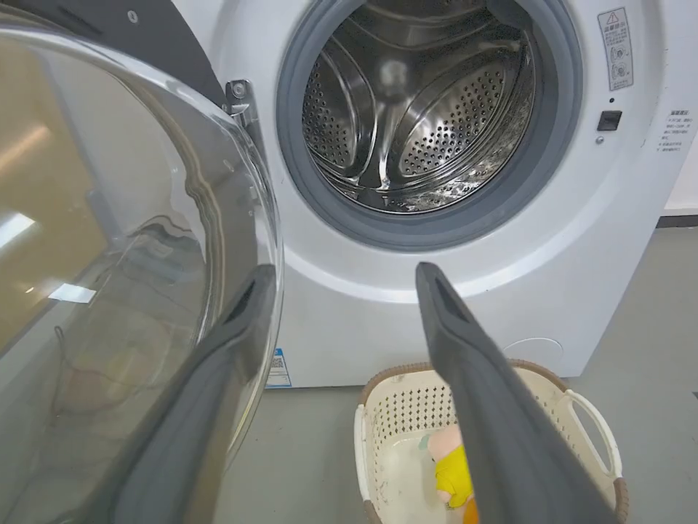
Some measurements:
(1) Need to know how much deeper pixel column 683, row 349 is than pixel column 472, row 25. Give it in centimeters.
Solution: 11.9 centimetres
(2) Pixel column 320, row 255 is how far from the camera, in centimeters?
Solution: 49.5 centimetres
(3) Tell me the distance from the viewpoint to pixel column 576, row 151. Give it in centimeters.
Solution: 40.3 centimetres
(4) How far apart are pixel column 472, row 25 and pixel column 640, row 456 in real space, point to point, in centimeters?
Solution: 73.8 centimetres
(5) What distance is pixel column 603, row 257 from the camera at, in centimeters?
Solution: 46.8 centimetres
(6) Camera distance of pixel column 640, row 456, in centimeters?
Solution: 53.4 centimetres
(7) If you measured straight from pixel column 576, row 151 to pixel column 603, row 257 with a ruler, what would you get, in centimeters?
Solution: 16.0 centimetres
